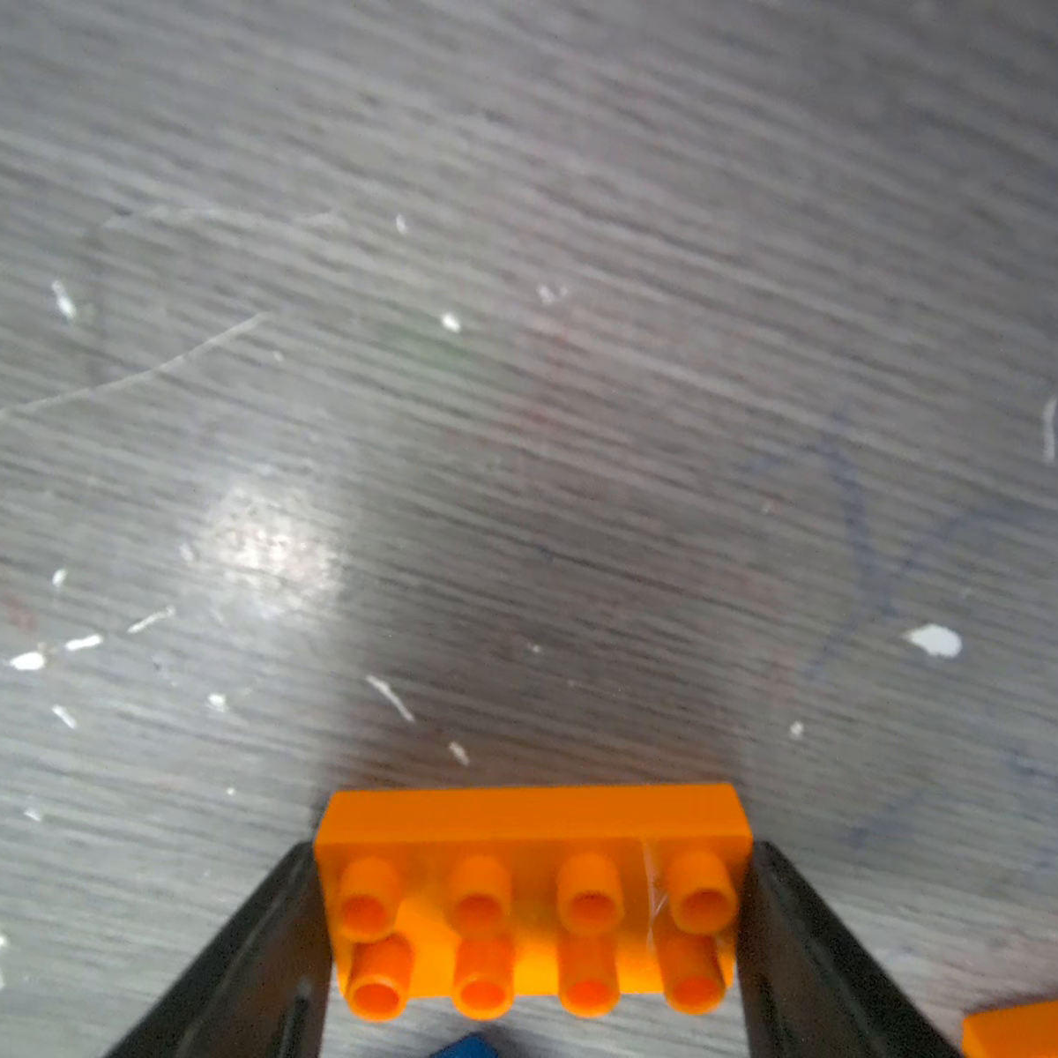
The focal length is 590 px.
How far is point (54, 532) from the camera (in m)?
0.08
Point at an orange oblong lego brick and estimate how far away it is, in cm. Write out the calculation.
Position in the image: (555, 890)
Edges: (531, 788), (536, 995)
Size in pixels = √((536 - 531)² + (995 - 788)²) = 207 px
Real size ≈ 3.1 cm
Distance = focal length · real size / size in pixels = 590 · 3.1 / 207 = 8.8 cm
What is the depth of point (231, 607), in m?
0.08
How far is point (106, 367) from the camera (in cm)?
7.1
